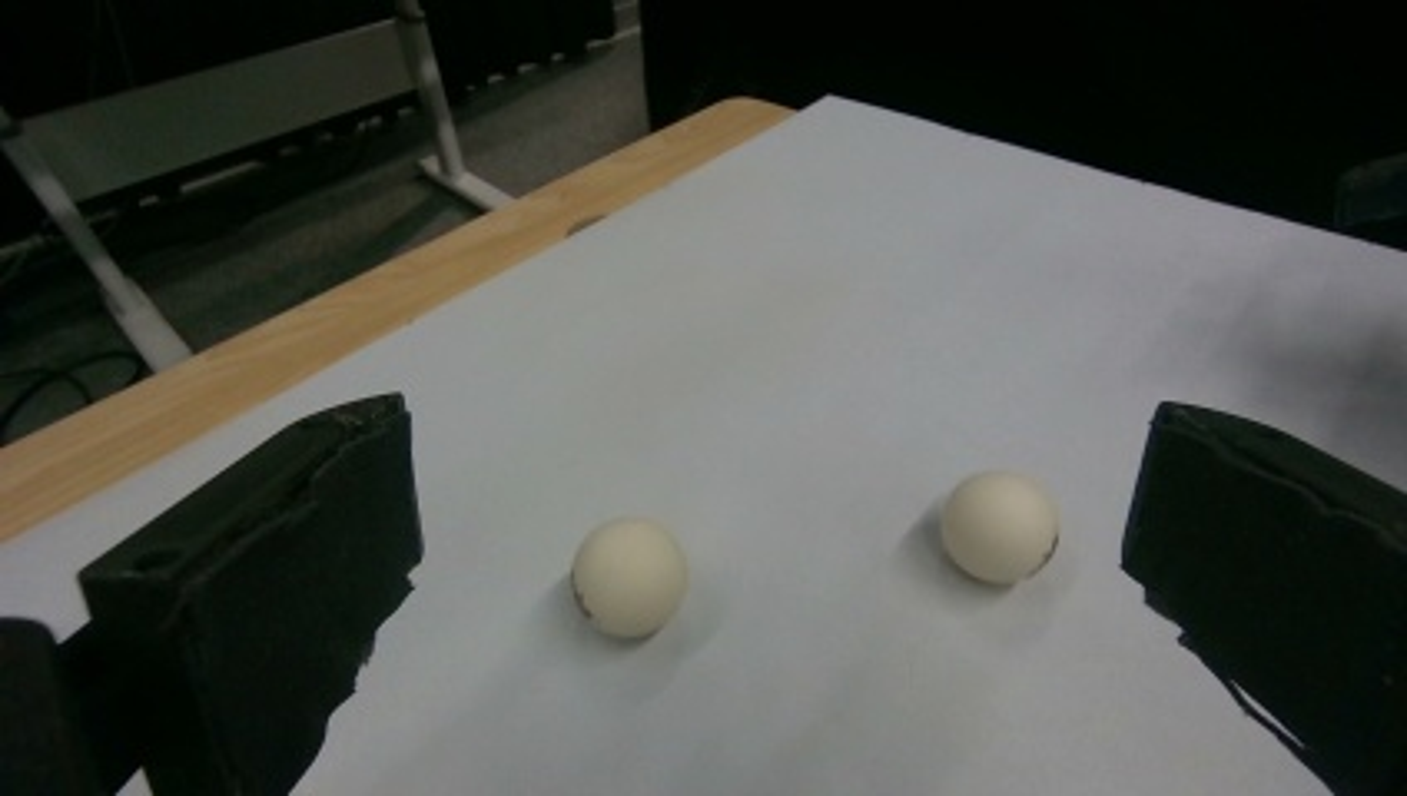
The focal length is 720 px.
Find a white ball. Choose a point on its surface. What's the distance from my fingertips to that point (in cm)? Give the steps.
Where the fingertips would meet: pixel (769, 440), depth ≈ 11.2 cm
White ball: pixel (628, 565), depth ≈ 23.1 cm
Ahead = object depth − fingertip depth = 23.1 − 11.2 = 11.9 cm
Right of the fingertips ≈ -3.4 cm
Down from the fingertips ≈ 4.7 cm
Straight-line distance = √(ahead² + right² + down²) = √(11.9² + (-3.4)² + 4.7²) = 13.2 cm
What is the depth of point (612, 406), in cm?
33.4
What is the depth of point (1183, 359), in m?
0.350
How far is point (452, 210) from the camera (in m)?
1.703
